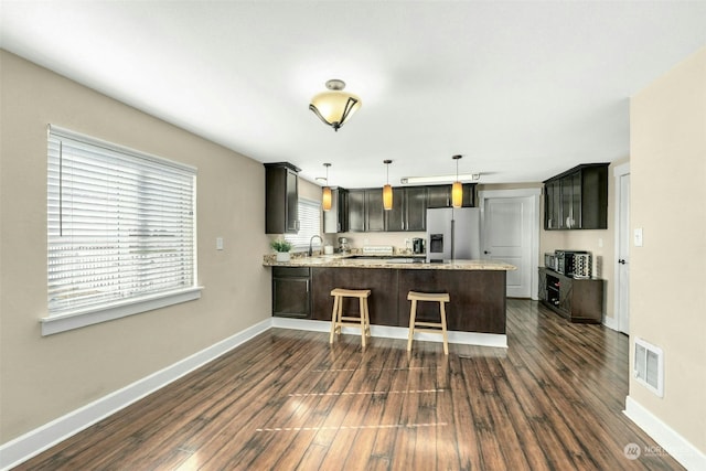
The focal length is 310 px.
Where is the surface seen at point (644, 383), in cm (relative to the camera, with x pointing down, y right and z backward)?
(98, 193, -206)

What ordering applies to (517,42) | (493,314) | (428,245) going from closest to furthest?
(517,42)
(493,314)
(428,245)

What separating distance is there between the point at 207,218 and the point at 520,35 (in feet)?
9.80

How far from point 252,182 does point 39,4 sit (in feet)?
8.68

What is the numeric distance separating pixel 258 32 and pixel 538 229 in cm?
596

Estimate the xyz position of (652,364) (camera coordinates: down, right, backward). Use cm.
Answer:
(83, 192, -200)

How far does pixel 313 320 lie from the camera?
425cm

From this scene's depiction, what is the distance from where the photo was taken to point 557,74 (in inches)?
75.8

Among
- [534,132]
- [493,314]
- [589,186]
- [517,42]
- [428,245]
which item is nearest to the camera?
[517,42]

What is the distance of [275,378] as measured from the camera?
2787 millimetres

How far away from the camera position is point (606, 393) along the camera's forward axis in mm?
2498

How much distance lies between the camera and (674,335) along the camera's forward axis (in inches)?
71.7

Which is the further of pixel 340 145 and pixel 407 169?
pixel 407 169

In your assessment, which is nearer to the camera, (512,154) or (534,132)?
(534,132)

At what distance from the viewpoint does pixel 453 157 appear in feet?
13.1

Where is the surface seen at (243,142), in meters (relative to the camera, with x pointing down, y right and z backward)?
(-0.99, -1.18, -3.34)

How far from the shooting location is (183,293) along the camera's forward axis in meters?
2.91

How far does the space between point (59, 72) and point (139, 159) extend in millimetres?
716

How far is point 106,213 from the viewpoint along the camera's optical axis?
2273mm

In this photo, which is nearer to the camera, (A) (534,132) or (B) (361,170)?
(A) (534,132)

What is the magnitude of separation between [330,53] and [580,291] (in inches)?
185

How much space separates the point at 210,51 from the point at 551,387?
135 inches

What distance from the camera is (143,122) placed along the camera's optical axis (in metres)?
2.54
